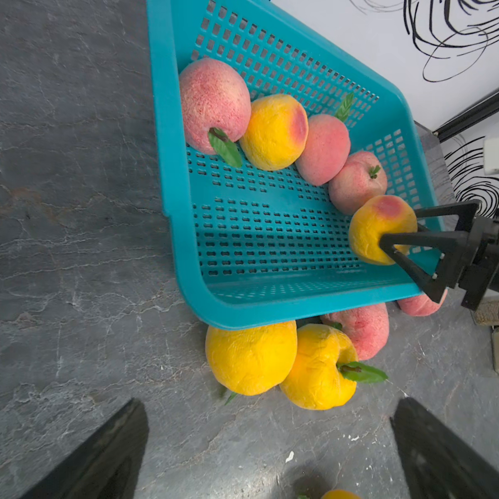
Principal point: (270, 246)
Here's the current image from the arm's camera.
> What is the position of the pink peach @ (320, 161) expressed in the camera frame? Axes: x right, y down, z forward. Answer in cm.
[6.0, -9.9, 32.8]
